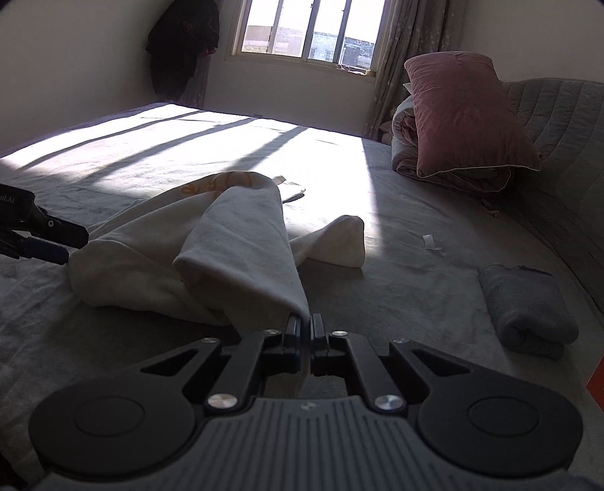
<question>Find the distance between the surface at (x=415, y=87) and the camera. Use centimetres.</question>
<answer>I'd say 89.0 cm.</answer>
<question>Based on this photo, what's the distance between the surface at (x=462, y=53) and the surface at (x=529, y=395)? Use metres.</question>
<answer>Around 1.274 m, point to point.</answer>
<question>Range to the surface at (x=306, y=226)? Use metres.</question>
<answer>I'd estimate 0.477 m.</answer>
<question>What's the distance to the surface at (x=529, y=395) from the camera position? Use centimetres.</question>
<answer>It's 4.5 cm away.</answer>
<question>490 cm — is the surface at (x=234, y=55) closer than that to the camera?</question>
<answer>yes</answer>
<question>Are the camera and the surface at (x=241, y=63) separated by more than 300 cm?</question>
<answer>no</answer>
